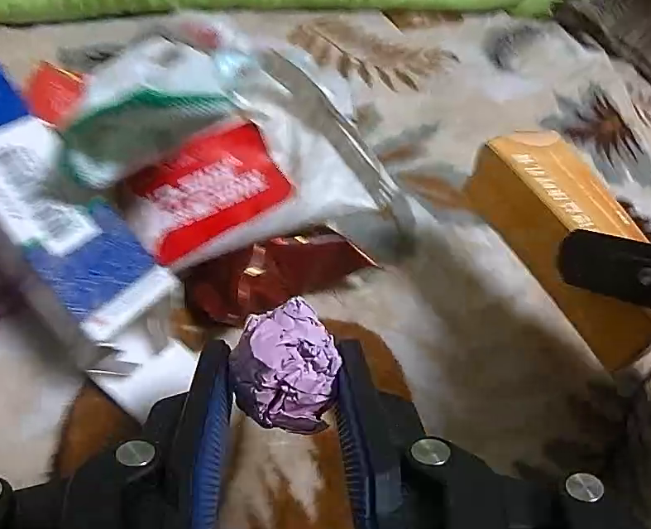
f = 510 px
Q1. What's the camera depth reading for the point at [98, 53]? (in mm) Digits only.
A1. 334

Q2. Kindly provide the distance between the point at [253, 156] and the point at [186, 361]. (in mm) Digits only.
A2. 78

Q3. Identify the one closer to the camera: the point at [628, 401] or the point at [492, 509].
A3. point at [492, 509]

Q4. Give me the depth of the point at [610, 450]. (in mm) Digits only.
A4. 172

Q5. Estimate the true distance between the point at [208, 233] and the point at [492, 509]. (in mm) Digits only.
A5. 133

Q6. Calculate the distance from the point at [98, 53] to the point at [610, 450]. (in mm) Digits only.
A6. 404

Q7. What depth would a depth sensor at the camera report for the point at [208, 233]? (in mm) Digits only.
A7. 174

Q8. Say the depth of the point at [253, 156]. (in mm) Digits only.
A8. 183

